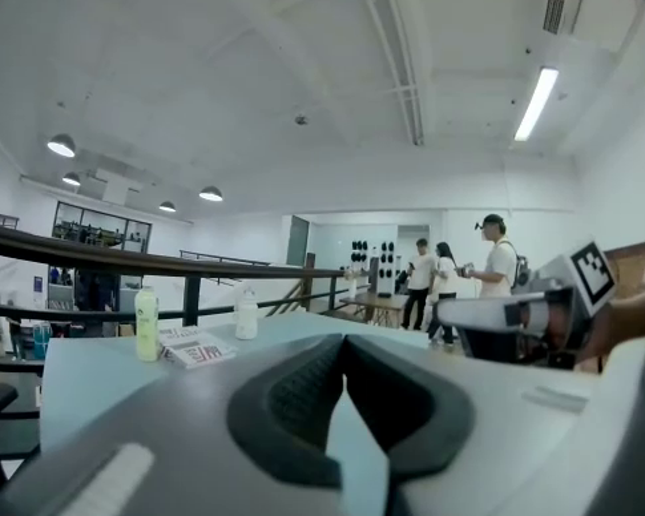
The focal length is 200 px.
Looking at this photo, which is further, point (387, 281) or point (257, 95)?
point (387, 281)

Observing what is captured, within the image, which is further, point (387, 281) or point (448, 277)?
point (387, 281)

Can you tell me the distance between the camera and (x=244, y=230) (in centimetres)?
509.5

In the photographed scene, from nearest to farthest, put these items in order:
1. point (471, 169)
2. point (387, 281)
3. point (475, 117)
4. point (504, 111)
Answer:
point (504, 111)
point (475, 117)
point (471, 169)
point (387, 281)

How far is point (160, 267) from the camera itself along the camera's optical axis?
0.669 m

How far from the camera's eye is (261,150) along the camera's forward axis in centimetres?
403.0

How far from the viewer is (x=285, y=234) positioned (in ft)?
15.482

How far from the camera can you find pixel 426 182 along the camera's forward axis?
3.157 meters

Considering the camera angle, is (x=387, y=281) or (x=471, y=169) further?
(x=387, y=281)

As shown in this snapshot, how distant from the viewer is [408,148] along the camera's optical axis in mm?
3300

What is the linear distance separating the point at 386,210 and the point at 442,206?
3.271 feet

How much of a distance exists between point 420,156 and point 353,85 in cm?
179.4

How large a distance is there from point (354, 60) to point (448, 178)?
97.01 inches

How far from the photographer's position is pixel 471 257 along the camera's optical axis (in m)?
2.880

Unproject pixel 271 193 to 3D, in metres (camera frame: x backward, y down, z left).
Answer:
(-4.552, -1.507, 1.211)

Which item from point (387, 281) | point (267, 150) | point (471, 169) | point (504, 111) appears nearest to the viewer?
point (504, 111)

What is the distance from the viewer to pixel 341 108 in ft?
9.071

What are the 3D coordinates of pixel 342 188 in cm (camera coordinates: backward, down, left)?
(-383.6, -139.4, -39.0)

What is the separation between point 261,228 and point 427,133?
163.98 inches

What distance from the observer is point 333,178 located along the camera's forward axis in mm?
3922

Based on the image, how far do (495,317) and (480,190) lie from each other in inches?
150.36

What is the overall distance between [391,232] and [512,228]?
9.565 ft

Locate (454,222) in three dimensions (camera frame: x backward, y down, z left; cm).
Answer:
(-302.3, -57.7, -227.5)
